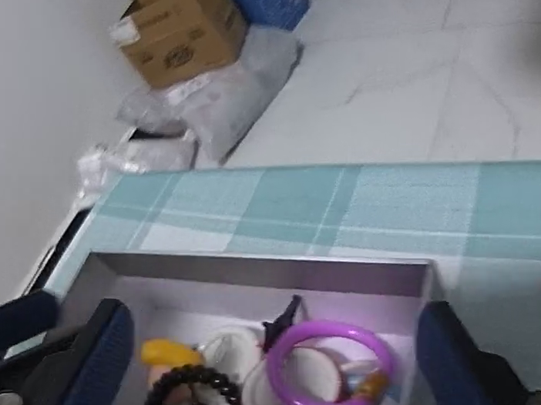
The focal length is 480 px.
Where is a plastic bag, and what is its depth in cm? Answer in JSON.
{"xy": [223, 102], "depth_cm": 105.4}
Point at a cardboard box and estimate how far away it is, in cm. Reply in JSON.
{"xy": [180, 26], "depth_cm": 104.5}
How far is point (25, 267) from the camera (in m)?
0.995
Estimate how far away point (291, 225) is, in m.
0.274
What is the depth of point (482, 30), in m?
0.981
